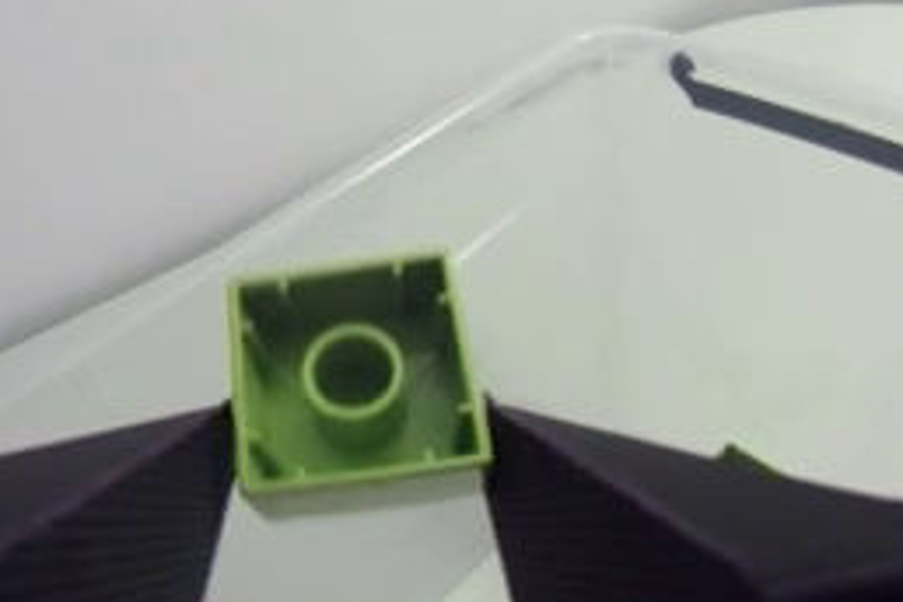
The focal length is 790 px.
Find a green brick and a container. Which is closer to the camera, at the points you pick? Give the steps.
Green brick: at (355, 379), depth: about 11.1 cm
Container: at (775, 257), depth: about 25.2 cm
Compare the depths: 11.1 < 25.2
Closer to the camera: green brick
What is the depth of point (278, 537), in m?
0.22
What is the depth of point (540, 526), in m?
0.08
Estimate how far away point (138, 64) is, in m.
0.44
